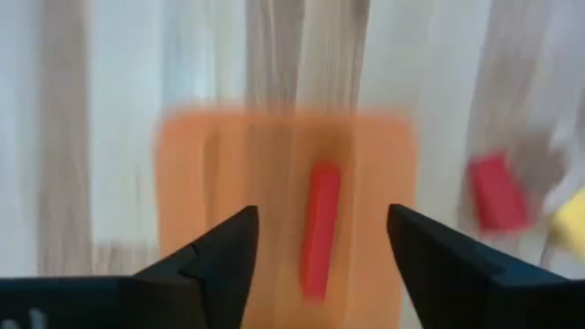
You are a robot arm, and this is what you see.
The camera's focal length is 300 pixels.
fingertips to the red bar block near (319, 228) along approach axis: 3.2 inches
